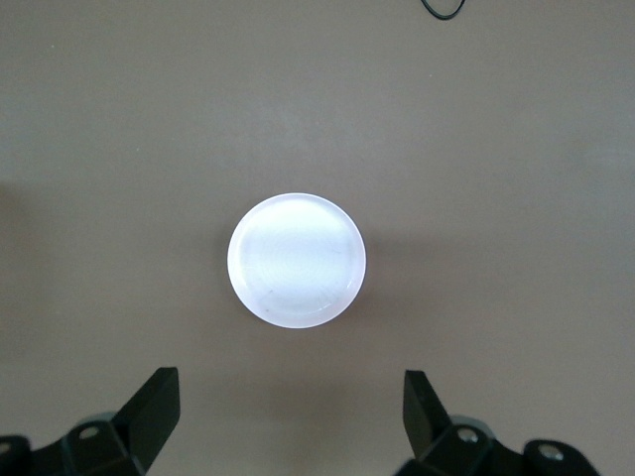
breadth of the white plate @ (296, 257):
7.3 inches
